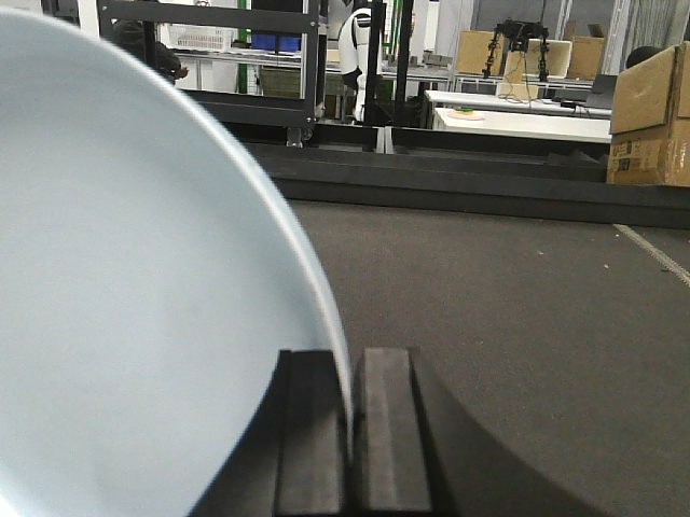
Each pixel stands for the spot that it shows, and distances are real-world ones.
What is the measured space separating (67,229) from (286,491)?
0.121 m

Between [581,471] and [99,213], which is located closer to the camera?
[99,213]

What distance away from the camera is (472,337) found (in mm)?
624

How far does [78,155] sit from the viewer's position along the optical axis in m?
0.153

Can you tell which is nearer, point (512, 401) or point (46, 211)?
point (46, 211)

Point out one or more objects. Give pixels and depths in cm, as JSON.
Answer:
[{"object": "plate", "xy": [141, 303], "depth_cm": 15.5}]

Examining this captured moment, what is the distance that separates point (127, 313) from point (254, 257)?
50 millimetres

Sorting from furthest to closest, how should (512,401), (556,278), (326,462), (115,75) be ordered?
(556,278)
(512,401)
(115,75)
(326,462)

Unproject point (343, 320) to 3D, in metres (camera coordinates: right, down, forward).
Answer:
(-0.001, 0.097, 0.646)

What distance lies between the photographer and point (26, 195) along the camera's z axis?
161mm

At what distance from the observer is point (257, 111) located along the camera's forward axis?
5.509 ft

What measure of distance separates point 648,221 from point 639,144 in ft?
0.520

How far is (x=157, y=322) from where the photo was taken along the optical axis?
0.500ft

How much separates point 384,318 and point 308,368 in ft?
1.847

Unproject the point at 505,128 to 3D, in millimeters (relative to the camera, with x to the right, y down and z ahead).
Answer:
(641, -449, 2136)

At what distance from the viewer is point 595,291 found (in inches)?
29.67

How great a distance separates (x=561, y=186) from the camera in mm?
1007

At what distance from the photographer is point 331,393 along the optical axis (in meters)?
0.092
